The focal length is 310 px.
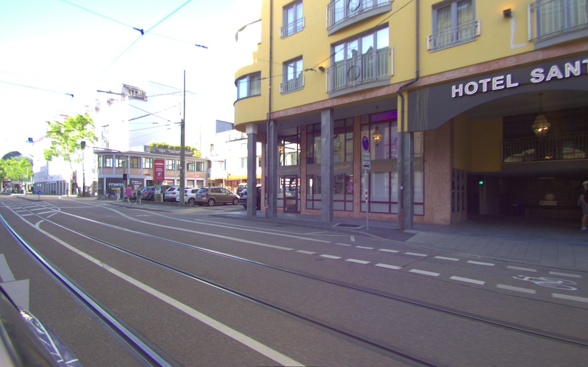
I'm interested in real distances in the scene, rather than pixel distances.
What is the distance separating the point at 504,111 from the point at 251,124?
12.2 m

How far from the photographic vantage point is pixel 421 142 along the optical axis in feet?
44.1

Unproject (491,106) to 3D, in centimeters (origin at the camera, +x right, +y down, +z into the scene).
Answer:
(903, -328, 1364)

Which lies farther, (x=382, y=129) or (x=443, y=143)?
(x=382, y=129)

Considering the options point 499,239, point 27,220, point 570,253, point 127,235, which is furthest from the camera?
point 27,220

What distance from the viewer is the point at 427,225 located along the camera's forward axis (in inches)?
511

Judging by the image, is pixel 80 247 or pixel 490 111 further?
pixel 490 111

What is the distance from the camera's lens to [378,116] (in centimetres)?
1562

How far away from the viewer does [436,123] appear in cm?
1029

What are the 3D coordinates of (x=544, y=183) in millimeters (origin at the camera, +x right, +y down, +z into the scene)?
(20400, 79, 24460)

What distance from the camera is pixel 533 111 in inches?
548

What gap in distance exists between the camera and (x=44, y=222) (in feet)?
45.9

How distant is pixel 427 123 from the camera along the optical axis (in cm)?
1054

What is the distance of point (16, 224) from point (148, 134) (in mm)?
41224

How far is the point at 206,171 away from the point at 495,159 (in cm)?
4508

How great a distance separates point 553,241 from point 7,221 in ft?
69.7

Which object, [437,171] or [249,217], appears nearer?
[437,171]

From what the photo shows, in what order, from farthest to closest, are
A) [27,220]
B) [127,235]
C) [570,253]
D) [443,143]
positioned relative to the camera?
[27,220]
[443,143]
[127,235]
[570,253]

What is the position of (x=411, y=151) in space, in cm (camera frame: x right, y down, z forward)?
(441, -109, 1102)

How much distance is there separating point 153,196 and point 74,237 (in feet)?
67.2

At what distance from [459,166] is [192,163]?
44.7 metres

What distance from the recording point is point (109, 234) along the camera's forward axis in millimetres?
10272

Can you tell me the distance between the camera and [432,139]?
13.1m
